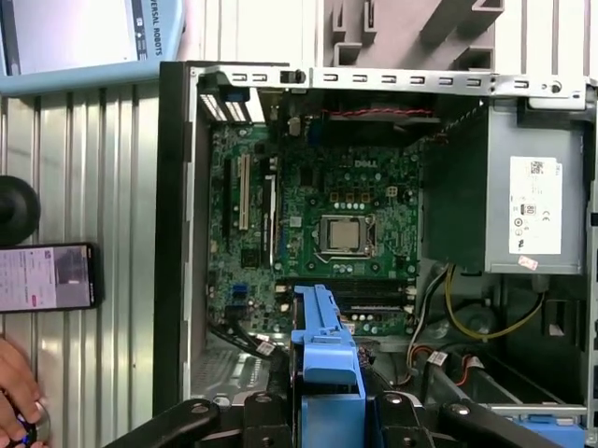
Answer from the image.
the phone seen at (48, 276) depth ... 43.4 cm
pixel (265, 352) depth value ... 36.9 cm
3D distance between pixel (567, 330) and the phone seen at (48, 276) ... 53.3 cm
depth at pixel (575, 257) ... 29.5 cm
